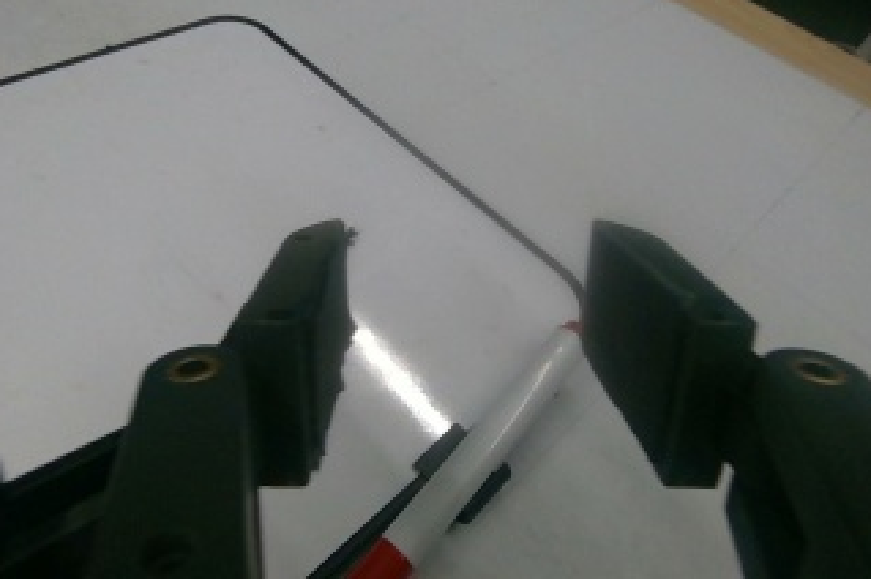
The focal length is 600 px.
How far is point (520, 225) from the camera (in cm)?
21.0
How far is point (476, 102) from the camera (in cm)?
25.2
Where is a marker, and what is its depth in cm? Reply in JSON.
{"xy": [427, 517], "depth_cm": 13.3}
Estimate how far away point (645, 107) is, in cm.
26.8
